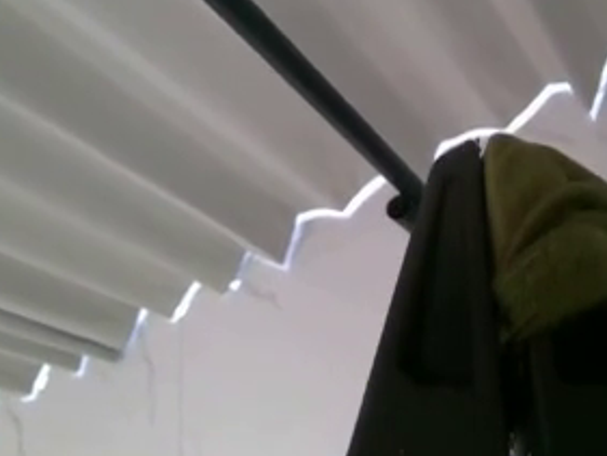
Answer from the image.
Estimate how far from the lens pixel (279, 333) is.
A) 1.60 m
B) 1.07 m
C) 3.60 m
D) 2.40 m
A
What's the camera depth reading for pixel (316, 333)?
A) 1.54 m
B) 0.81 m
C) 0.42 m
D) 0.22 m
A
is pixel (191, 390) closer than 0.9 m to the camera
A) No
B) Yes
A
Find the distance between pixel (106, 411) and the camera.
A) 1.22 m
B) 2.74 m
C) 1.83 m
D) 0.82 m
C
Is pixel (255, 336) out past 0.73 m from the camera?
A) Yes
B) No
A
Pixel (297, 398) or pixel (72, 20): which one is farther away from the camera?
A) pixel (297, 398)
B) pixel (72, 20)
A
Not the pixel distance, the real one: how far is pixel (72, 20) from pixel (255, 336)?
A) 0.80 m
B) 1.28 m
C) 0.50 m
A
